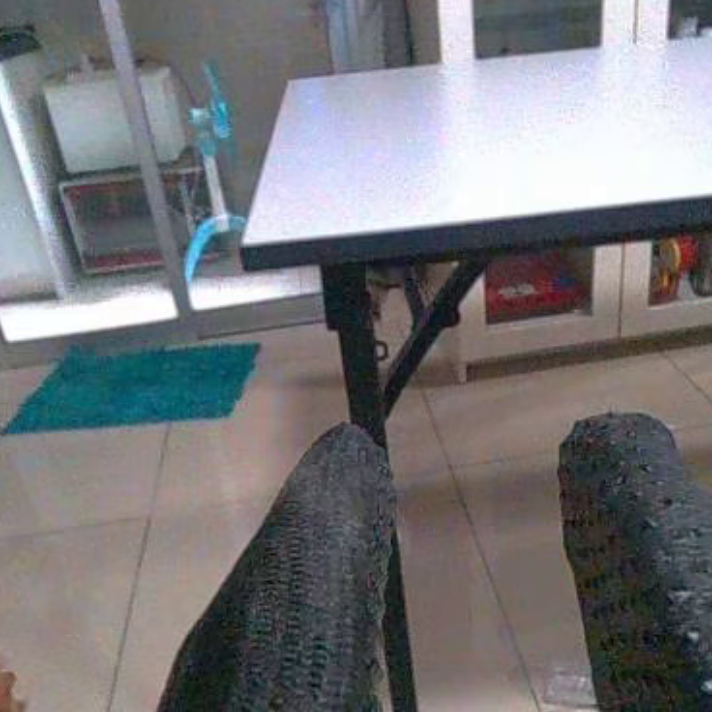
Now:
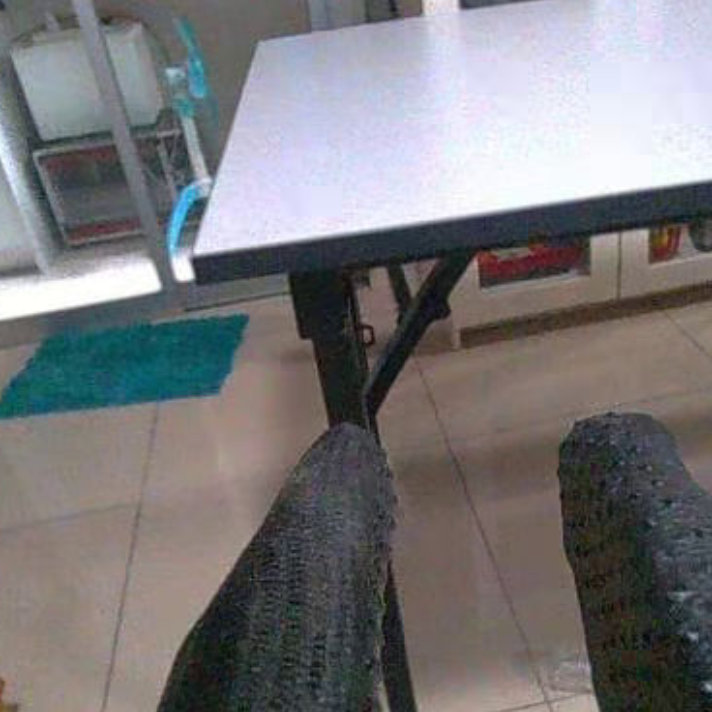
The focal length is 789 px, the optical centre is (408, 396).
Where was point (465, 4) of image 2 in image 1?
[480, 55]
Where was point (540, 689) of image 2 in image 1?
[535, 703]
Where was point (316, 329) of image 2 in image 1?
[340, 317]
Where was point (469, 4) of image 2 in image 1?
[484, 55]
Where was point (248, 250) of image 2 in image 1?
[286, 243]
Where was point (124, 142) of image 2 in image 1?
[151, 176]
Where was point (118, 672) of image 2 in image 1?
[124, 675]
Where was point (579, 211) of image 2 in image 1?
[581, 219]
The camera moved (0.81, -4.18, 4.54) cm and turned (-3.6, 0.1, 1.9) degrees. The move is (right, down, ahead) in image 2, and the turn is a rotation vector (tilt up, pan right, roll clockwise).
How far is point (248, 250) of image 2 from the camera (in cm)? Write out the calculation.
Same point in image 1: (286, 243)
Lens distortion: small
With the camera's turn undone = (286, 243) rotated by (3.6, -0.1, -1.9) degrees = (277, 195)
Shift in y = 195 - 250 = -55 px
Pixels from centre = 195 - 396 = -201 px
Depth = (focal length · move down - pixels from centre · move ahead) / shift = (789 · (-4.18) - (-201) · 4.54) / (-55) = (-3298.02 - (-912.54)) / (-55) = -2385.48 / (-55) = 43.4 cm
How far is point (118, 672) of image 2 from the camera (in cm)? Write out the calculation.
Same point in image 1: (124, 675)
Lens distortion: small
With the camera's turn undone = (124, 675) rotated by (3.6, -0.1, -1.9) degrees = (137, 630)
Shift in y = 630 - 672 = -42 px
Pixels from centre = 630 - 396 = 234 px
Depth = (focal length · move down - pixels from centre · move ahead) / shift = (789 · (-4.18) - 234 · 4.54) / (-42) = (-3298.02 - 1062.36) / (-42) = -4360.38 / (-42) = 103.8 cm
